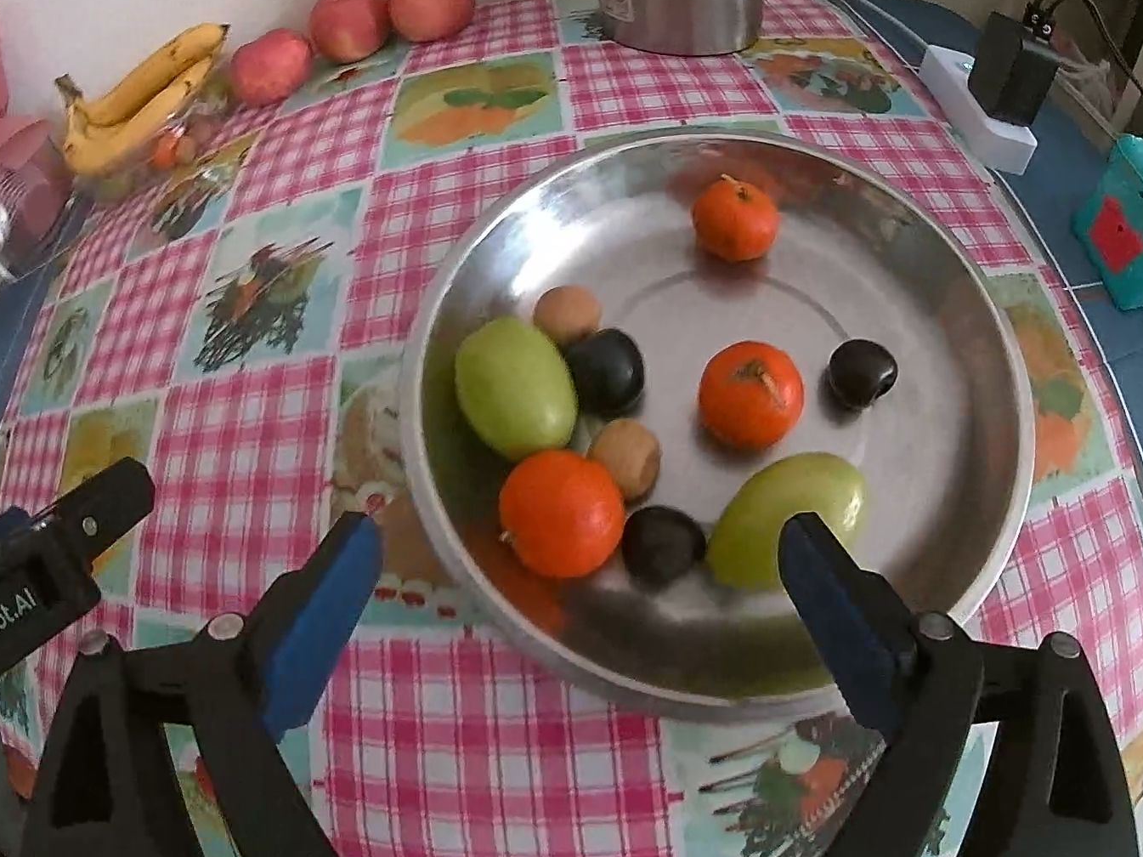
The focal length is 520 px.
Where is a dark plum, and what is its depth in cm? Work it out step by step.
Position in the image: (662, 543)
Opposite edges: (625, 565), (696, 521)
Apparent size = sqrt((696 - 625)**2 + (565 - 521)**2) = 84 px
True size ~ 2.6 cm
Distance = focal length * true size / apparent size = 520 * 2.6 / 84 = 16.1 cm
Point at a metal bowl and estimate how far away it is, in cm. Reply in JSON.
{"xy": [996, 386], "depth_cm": 15.1}
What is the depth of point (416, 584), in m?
0.170
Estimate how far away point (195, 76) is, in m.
0.325
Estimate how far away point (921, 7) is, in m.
0.358
